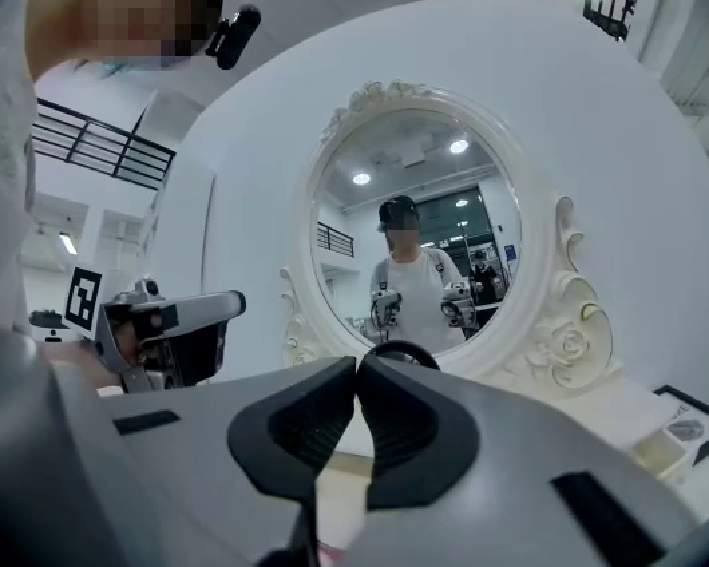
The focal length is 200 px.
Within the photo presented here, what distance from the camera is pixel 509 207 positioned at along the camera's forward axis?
0.289 metres

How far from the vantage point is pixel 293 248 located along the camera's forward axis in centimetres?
49.0

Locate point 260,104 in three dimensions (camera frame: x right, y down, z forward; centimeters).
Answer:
(-52.1, -92.8, 77.8)

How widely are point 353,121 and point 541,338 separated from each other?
612 millimetres

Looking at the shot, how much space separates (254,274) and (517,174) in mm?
745

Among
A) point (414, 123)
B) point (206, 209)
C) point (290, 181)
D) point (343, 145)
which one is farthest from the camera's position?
point (206, 209)

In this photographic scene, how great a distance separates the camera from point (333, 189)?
50.0 cm

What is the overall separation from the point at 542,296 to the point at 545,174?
201 mm

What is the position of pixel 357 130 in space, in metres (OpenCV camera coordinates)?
(0.005, -0.397, 0.437)

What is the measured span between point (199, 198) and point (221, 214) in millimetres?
236

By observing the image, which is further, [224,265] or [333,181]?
[224,265]

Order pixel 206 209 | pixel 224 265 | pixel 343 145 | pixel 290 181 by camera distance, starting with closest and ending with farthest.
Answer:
1. pixel 343 145
2. pixel 290 181
3. pixel 224 265
4. pixel 206 209

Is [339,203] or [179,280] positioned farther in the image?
[179,280]

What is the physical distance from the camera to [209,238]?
0.880m

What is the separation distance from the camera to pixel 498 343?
26.7 cm

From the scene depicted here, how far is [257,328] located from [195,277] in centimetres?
54.4

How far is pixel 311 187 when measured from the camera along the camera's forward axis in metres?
0.487

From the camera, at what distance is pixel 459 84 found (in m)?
0.288

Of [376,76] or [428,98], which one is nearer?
[428,98]

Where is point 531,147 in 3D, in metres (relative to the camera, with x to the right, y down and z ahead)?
(0.310, -0.229, 0.230)

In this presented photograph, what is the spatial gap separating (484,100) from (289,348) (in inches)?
28.01

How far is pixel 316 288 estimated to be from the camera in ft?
1.537

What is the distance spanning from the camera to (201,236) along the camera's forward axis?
890 millimetres
